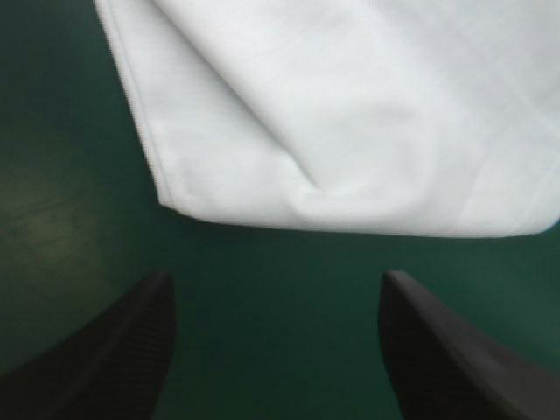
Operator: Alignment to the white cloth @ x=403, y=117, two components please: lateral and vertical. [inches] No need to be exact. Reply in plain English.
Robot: The move is 2 in to the right and 1 in up.
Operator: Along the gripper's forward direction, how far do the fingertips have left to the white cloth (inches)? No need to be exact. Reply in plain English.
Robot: About 3 in, forward only.
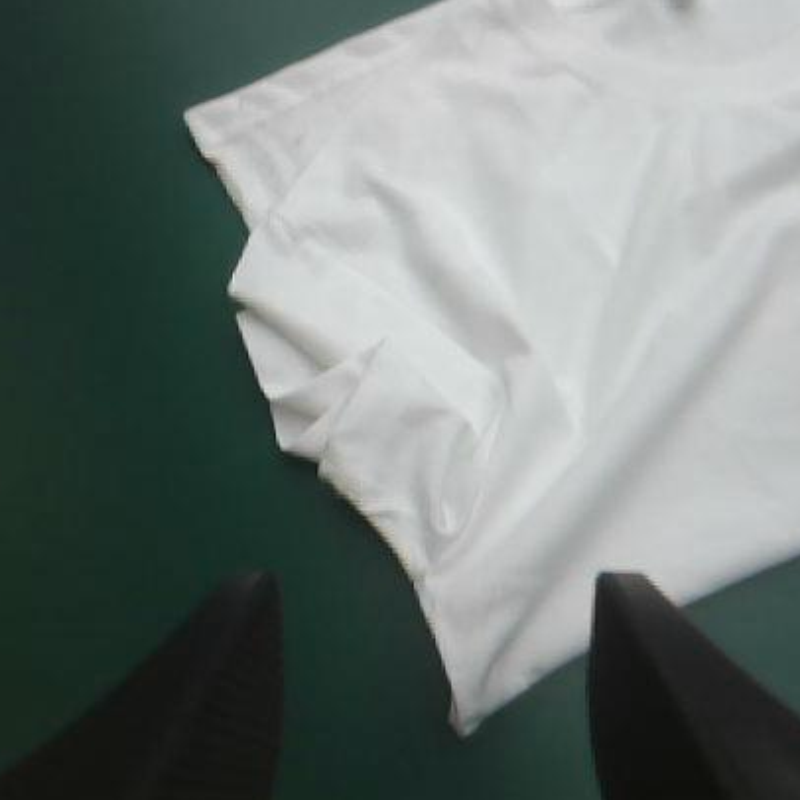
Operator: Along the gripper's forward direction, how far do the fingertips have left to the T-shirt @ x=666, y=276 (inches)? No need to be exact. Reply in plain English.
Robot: About 13 in, forward only.
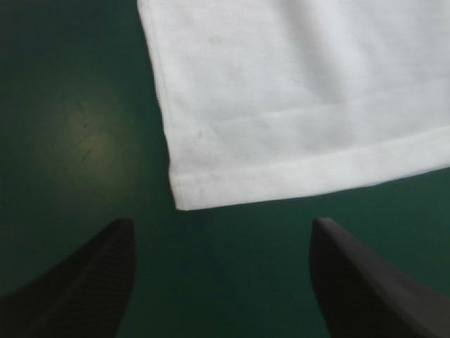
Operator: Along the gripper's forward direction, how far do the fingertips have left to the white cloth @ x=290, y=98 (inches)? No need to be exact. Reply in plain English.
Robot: About 3 in, forward only.
